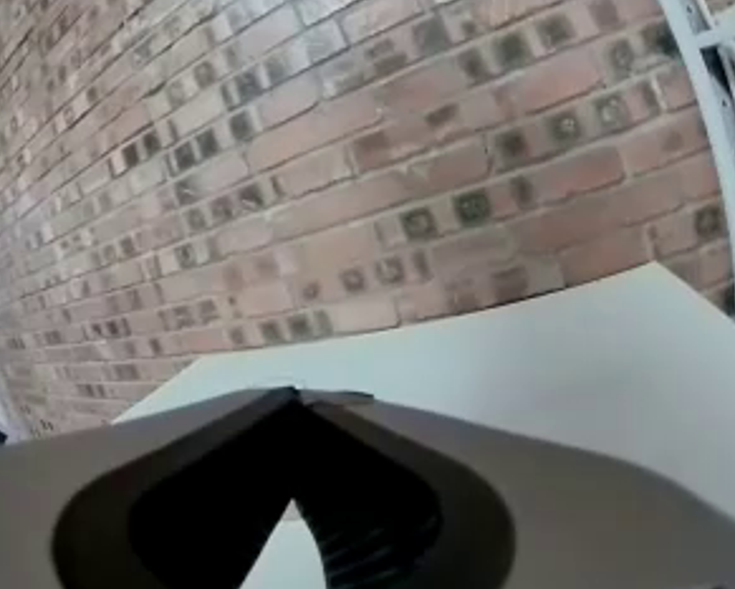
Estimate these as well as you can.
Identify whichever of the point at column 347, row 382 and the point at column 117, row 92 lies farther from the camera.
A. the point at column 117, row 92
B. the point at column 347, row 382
A. the point at column 117, row 92
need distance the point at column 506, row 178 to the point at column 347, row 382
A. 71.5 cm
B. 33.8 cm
B. 33.8 cm
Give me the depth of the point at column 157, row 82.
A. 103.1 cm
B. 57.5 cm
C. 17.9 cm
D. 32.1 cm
B. 57.5 cm
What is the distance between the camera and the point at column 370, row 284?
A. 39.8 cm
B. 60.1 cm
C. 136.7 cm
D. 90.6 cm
B. 60.1 cm
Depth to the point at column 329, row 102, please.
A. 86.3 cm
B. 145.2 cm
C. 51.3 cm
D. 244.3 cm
C. 51.3 cm
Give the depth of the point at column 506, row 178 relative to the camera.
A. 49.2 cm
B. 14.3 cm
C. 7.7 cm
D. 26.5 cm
A. 49.2 cm
